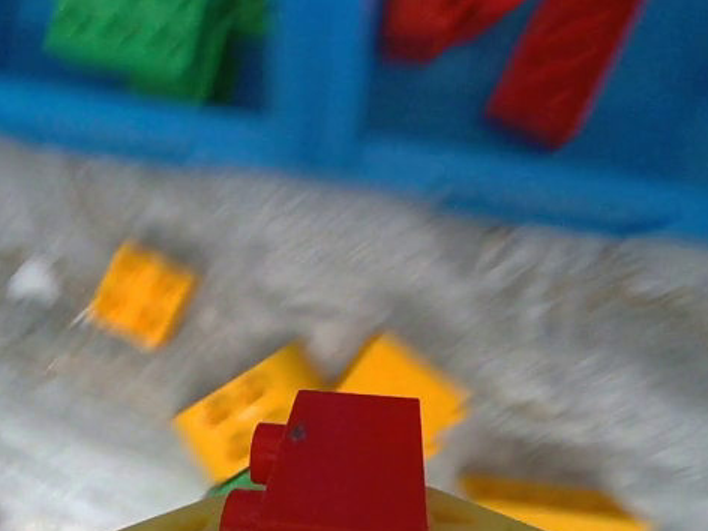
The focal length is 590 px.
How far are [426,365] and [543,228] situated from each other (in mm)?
72

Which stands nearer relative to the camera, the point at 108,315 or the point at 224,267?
the point at 108,315

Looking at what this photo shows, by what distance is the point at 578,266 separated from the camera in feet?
0.802

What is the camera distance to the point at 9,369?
0.240 m

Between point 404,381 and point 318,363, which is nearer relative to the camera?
point 404,381

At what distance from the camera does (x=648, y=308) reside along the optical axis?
244 millimetres

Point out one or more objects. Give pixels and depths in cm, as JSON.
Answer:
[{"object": "red brick", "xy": [333, 524], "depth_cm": 6.2}]

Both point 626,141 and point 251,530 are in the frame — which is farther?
point 626,141

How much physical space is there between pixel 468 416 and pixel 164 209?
0.503ft

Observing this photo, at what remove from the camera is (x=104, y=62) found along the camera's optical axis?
193 mm

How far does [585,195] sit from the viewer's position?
19.0 cm

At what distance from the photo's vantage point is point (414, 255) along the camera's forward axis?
9.60 inches

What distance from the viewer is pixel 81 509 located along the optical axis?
238 mm

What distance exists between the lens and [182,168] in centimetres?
24.4

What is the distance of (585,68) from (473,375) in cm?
12.3

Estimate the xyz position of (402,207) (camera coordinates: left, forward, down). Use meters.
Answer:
(-0.020, 0.245, -0.023)

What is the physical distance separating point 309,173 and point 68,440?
15.8 cm

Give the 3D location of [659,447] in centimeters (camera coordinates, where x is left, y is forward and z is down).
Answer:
(-12.4, 24.2, 7.4)
